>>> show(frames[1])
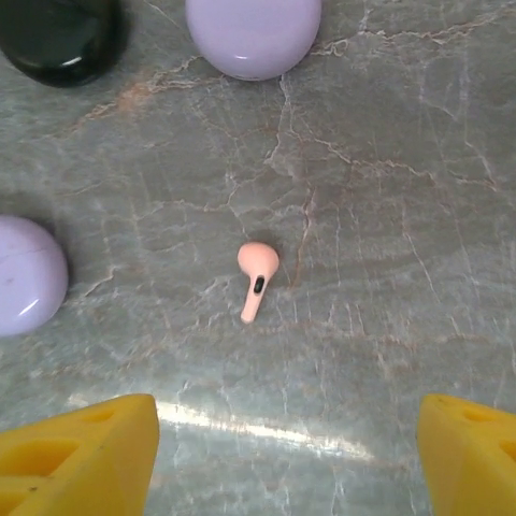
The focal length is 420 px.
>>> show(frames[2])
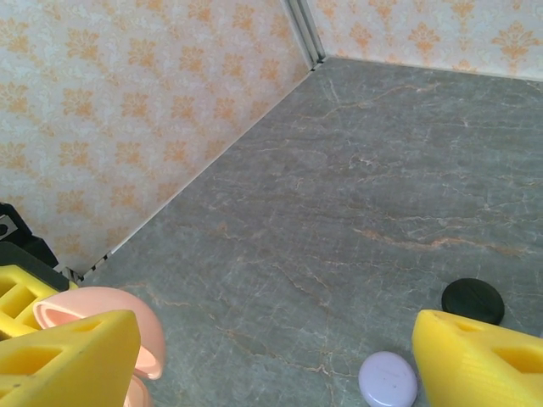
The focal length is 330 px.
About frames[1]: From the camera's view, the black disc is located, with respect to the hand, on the left.
